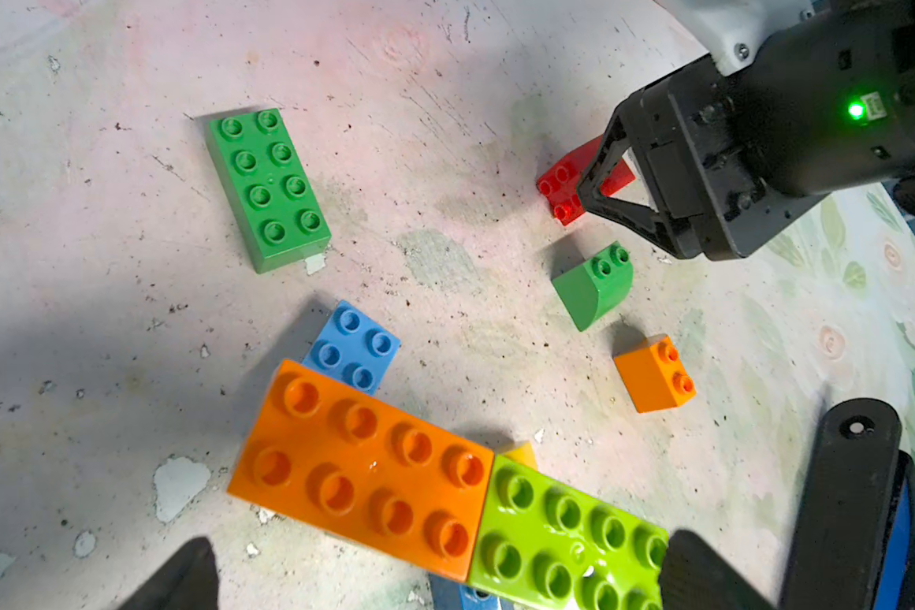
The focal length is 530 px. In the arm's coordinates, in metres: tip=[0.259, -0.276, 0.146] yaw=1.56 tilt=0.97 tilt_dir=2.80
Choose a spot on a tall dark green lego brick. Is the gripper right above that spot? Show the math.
Tall dark green lego brick: pixel (592, 287)
Going straight down, the gripper lands at: (372, 531)
Gap right in the image ≈ 0.138 m
Gap up in the image ≈ 0.099 m
Image right, in the arm's axes = (cos(yaw), sin(yaw)) = (cos(1.56), sin(1.56)) = (0.011, 1.000)
Image up, in the arm's axes = (-sin(yaw), cos(yaw)) = (-1.000, 0.011)
Move = gap right × image right + gap up × image up = 0.138 × (0.011, 1.000) + 0.099 × (-1.000, 0.011) = (-0.097, 0.139) m
Target = tip + move = (0.259, -0.276) + (-0.097, 0.139) = (0.162, -0.137) m
Distance to move = √((-0.097)² + 0.139²) = 0.169 m
Lined up (within 0.02 m)? 0.169 ≥ 0.02, so no
